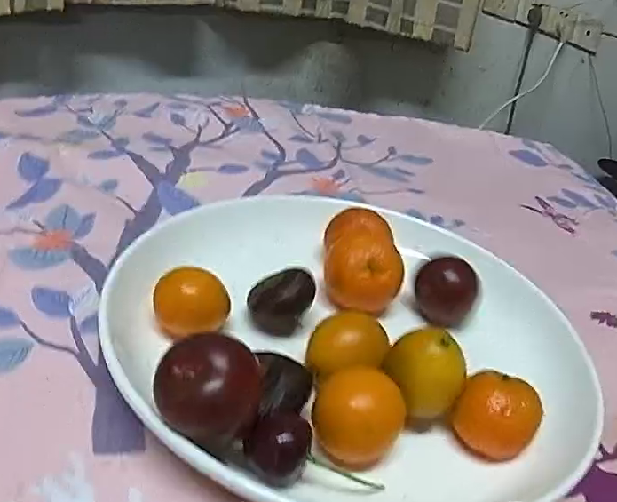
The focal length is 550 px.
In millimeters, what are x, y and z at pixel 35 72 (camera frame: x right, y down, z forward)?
(-529, -382, 961)

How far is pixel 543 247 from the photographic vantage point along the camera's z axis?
0.469 metres

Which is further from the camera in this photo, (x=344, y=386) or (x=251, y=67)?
(x=251, y=67)

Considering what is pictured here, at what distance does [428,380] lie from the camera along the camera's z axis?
0.714 ft

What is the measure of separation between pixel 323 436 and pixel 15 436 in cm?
13.0

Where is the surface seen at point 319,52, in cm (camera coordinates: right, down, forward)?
(2.7, -41.2, 108.0)

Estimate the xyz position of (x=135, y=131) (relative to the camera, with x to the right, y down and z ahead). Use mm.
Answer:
(-166, -122, 512)

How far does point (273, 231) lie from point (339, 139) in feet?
0.887

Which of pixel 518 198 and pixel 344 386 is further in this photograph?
pixel 518 198

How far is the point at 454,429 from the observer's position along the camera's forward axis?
9.15 inches

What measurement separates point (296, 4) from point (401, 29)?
0.198m

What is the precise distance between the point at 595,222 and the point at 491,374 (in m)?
0.416

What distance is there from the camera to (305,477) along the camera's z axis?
0.203m

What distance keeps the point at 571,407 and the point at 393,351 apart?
0.351ft

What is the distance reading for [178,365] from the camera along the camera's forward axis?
6.90 inches

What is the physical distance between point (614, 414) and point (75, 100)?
61.0cm

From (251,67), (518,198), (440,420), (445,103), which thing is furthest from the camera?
(445,103)

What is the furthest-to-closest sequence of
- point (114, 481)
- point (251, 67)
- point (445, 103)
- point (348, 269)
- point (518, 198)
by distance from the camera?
point (445, 103)
point (251, 67)
point (518, 198)
point (348, 269)
point (114, 481)

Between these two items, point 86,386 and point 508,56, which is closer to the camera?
point 86,386

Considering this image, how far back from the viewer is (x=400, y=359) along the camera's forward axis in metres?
0.223

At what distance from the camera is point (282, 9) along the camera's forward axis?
3.066ft

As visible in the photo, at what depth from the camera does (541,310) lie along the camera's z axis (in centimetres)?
31.2

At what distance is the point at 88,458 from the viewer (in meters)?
0.196
